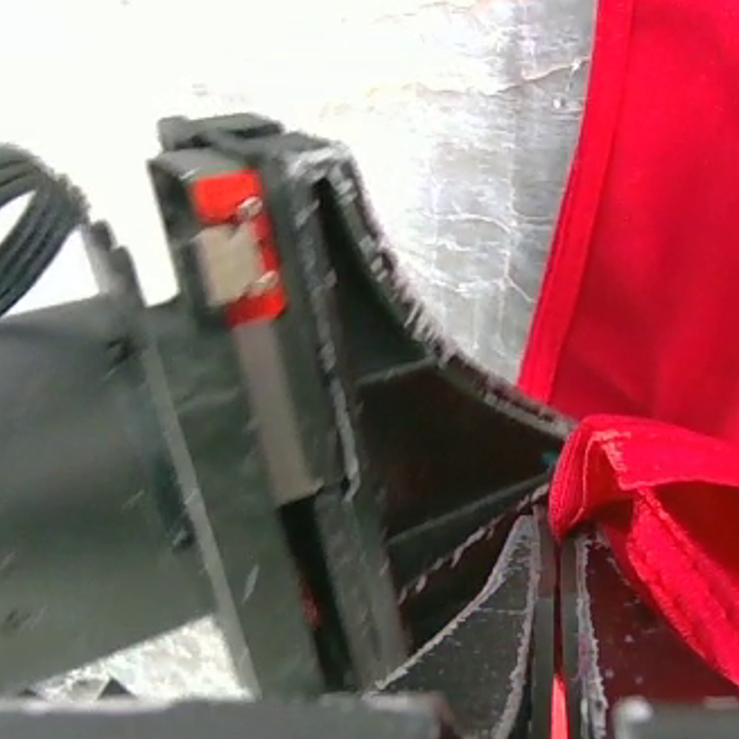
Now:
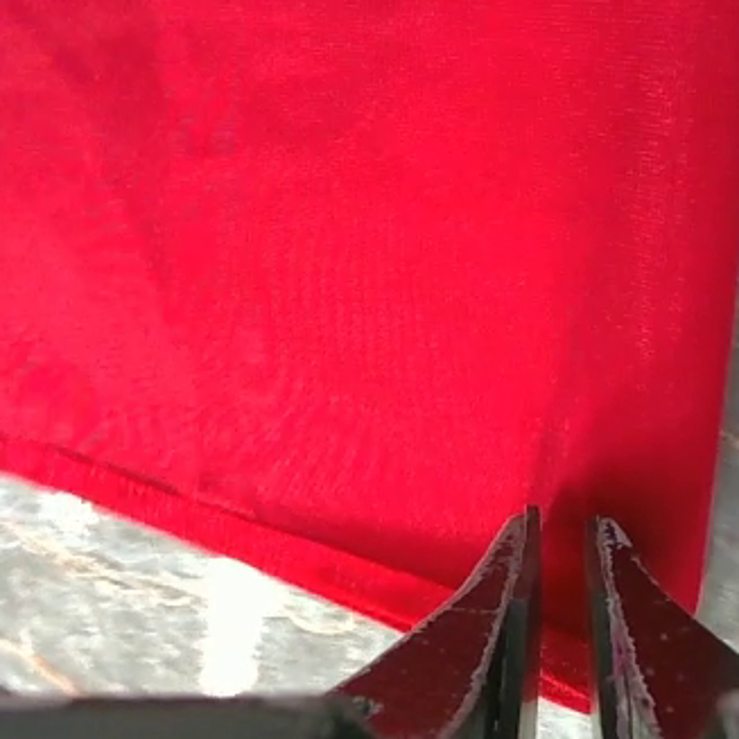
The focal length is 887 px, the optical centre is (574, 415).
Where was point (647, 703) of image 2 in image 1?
on the gripper
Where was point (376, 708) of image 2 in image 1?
on the gripper
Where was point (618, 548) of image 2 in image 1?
on the gripper
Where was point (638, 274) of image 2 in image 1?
out of view
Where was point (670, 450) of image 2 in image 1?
out of view
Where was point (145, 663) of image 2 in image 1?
out of view
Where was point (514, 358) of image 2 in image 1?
out of view
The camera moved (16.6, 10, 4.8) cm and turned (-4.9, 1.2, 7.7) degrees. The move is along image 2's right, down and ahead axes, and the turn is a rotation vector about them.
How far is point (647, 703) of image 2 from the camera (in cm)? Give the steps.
Match in image 1: it moves with the camera, so can't triangulate
Depth by eye ≈ 7.5 cm
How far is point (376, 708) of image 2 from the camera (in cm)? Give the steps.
Match in image 1: it moves with the camera, so can't triangulate
Depth by eye ≈ 7.5 cm
